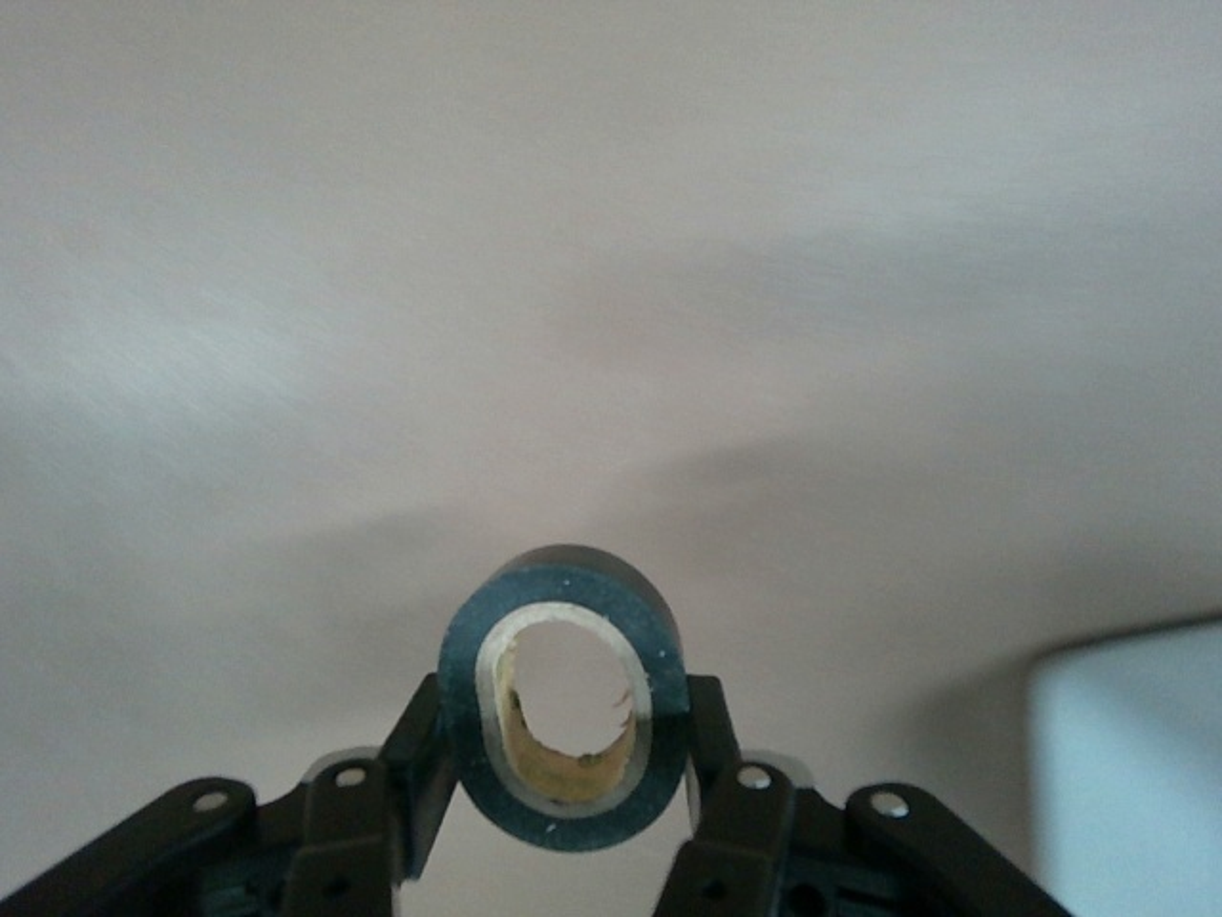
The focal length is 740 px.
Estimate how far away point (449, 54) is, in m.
0.219
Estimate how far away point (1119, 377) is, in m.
0.251
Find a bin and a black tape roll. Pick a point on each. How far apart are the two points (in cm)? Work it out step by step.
Bin: pixel (1127, 765), depth ≈ 21.5 cm
Black tape roll: pixel (564, 833), depth ≈ 13.6 cm
Difference across the image ≈ 16.1 cm
Depth difference = 21.5 − 13.6 = 7.9 cm
Straight-line distance = √(difference across the image² + depth difference²) = √(16.1² + 7.9²) = 17.9 cm
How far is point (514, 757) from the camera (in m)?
0.138
